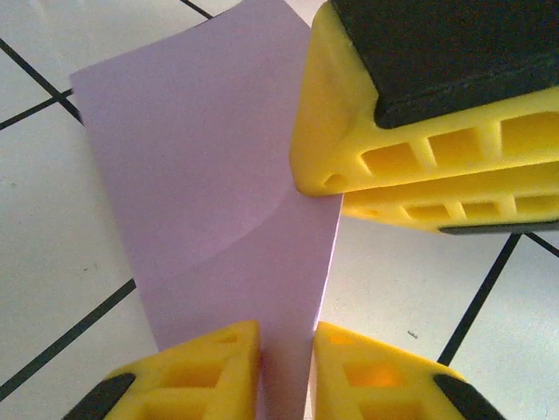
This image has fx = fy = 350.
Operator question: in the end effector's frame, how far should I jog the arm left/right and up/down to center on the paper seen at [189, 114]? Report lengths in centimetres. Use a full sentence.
Move the gripper 4.5 cm to the left and 4.0 cm up.
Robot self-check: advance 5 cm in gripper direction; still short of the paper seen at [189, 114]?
yes
